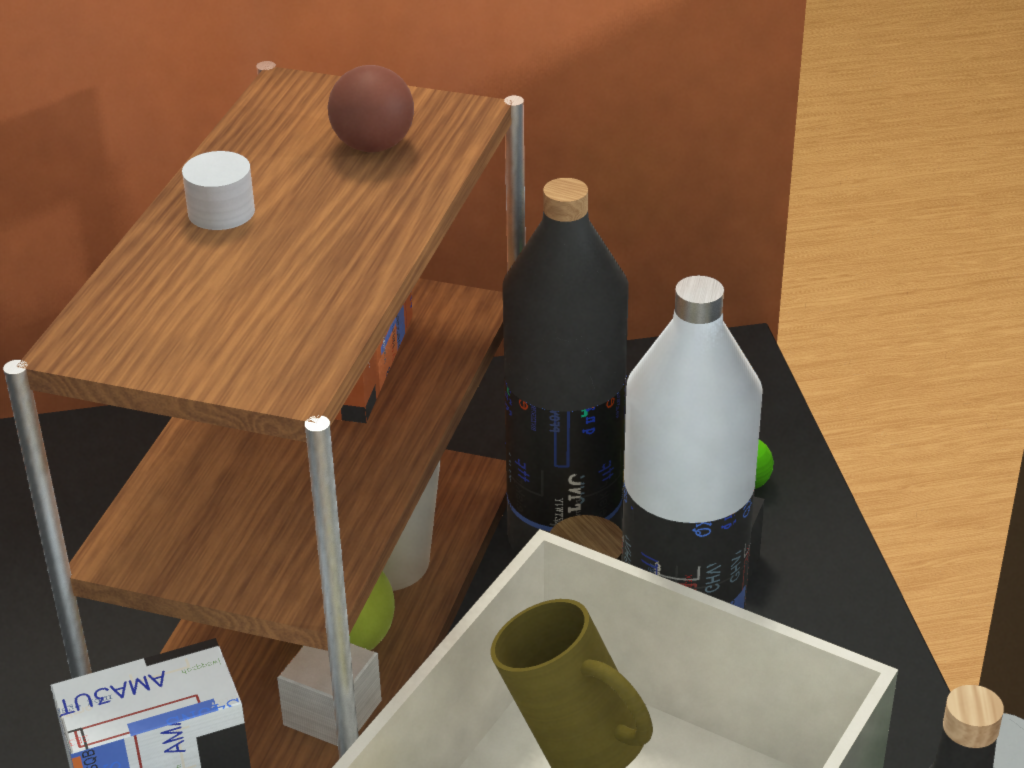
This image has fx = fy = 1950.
Query: Could you estimate how far point (481, 662) is from the camera?
[a] 0.61 m
[b] 1.29 m
[c] 5.88 m
[d] 2.76 m
Result: [b]
Query: Could you estimate how far the bottle at (692, 450) is from the camera?
[a] 0.72 m
[b] 0.42 m
[c] 1.24 m
Result: [c]
Query: Could you estimate how far the mug at (570, 687) is from the camera?
[a] 0.58 m
[b] 1.17 m
Result: [b]
